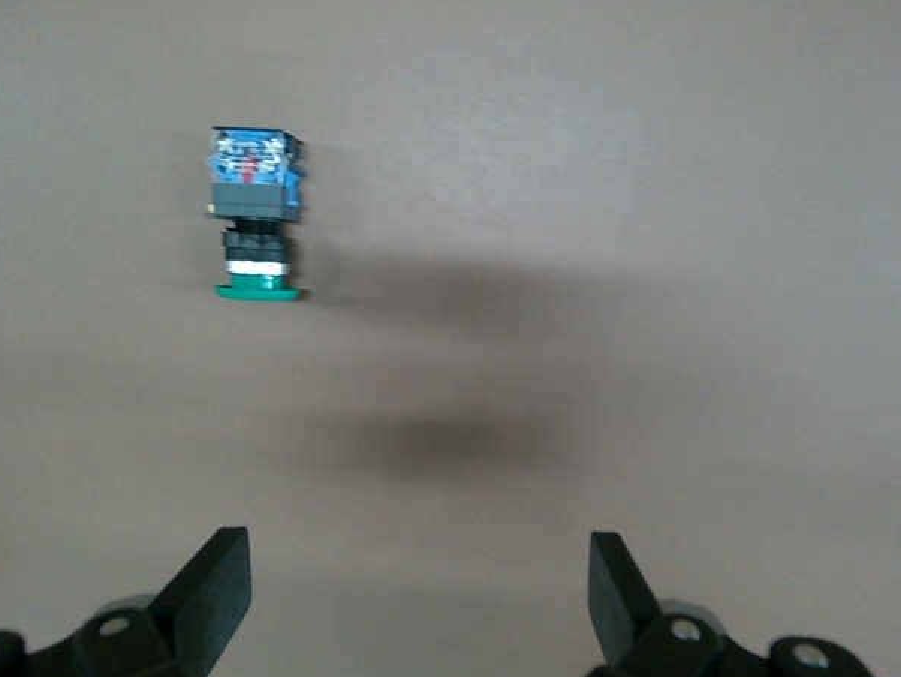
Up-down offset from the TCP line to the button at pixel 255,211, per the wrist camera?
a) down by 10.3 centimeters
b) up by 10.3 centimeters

b

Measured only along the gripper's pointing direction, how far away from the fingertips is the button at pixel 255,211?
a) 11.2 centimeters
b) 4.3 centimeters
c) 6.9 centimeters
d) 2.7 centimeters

a

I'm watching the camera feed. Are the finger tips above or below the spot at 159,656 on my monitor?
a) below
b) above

b

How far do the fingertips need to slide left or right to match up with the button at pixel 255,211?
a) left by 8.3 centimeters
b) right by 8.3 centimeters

a

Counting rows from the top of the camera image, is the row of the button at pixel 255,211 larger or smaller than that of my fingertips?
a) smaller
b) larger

a

